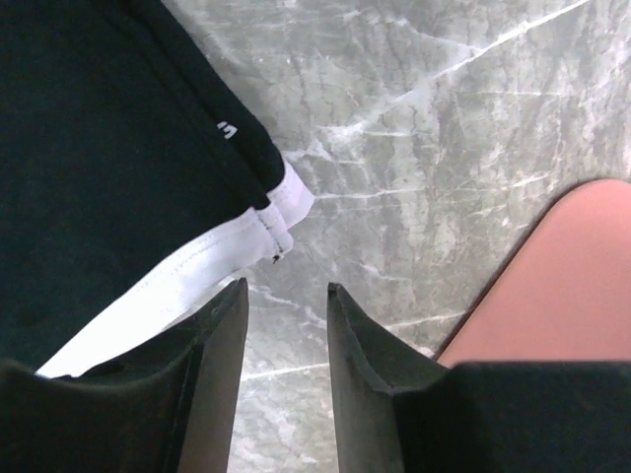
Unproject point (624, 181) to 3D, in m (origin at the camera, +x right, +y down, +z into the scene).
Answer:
(0.133, -0.024, 0.187)

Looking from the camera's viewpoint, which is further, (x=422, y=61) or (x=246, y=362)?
(x=246, y=362)

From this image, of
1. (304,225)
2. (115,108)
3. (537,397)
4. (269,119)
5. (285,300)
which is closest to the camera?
(537,397)

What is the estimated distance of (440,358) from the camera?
0.770ft

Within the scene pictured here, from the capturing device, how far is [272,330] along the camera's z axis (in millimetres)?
190

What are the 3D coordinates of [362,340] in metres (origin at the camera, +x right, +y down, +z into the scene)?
(0.010, 0.022, 0.089)

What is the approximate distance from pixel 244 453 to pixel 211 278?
0.498 feet

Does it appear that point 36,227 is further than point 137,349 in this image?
Yes

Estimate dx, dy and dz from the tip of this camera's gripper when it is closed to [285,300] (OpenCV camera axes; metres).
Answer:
(-0.002, 0.009, 0.032)

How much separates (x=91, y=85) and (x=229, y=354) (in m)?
0.077

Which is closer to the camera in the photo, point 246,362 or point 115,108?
point 115,108

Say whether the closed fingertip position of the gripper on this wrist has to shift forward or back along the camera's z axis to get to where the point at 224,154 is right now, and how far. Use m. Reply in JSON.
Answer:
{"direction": "back", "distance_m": 0.025}

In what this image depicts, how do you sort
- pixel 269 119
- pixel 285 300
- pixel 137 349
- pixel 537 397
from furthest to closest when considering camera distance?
pixel 285 300 → pixel 269 119 → pixel 137 349 → pixel 537 397

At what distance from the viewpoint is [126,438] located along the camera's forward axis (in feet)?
0.175

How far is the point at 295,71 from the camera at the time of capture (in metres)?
0.127

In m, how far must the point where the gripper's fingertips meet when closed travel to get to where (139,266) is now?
0.049

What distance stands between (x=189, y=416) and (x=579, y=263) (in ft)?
0.536

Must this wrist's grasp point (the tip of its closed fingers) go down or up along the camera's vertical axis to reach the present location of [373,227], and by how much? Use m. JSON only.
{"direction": "up", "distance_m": 0.022}

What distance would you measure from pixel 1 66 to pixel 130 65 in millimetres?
29

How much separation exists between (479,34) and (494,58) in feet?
0.036

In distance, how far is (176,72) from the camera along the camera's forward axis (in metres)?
0.112

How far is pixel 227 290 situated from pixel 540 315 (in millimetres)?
136

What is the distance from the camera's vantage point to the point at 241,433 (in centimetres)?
23.1

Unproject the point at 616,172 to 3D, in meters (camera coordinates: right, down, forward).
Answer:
(0.136, -0.029, 0.196)

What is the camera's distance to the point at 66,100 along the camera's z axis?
106 mm

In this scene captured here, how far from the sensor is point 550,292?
0.598 feet

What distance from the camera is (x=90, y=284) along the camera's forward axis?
5.32 inches
